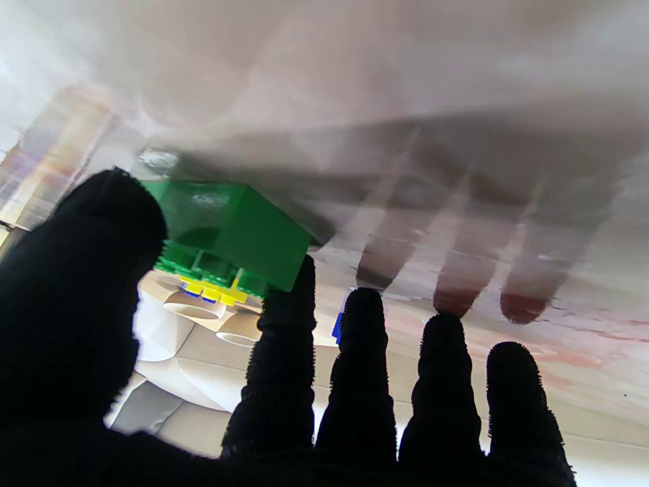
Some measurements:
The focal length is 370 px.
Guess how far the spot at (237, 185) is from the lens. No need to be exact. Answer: 4 inches
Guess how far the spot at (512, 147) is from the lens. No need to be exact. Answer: 2 inches
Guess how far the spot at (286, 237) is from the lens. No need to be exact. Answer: 4 inches
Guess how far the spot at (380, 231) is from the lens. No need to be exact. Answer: 4 inches
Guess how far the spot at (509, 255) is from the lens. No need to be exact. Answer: 3 inches
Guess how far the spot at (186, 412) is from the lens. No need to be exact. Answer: 26 inches
